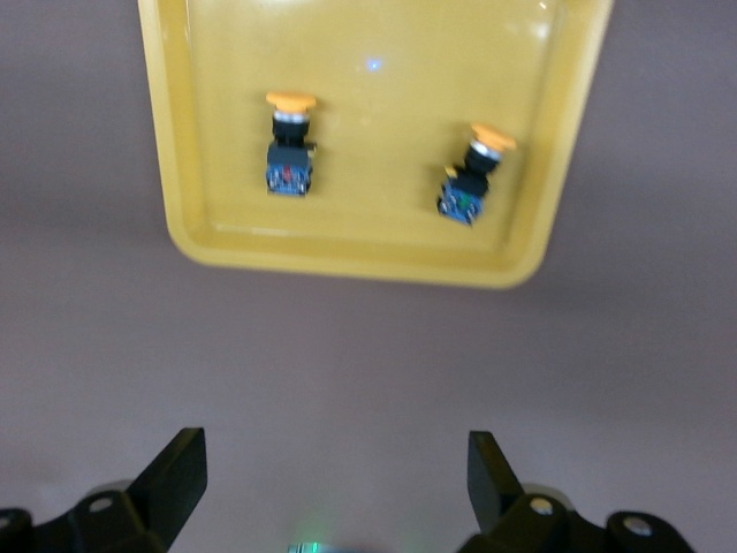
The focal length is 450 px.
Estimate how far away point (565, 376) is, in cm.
48.8
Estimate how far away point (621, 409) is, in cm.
50.7
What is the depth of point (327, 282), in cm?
44.4
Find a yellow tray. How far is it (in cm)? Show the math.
Location: (403, 74)
Edge pixels: (158, 143), (574, 143)
Size in the image = 574 − 158 = 416 px
Actual size ≈ 33.6 cm
Distance = focal length × actual size / size in the image = 450 × 33.6 / 416 = 36.3 cm
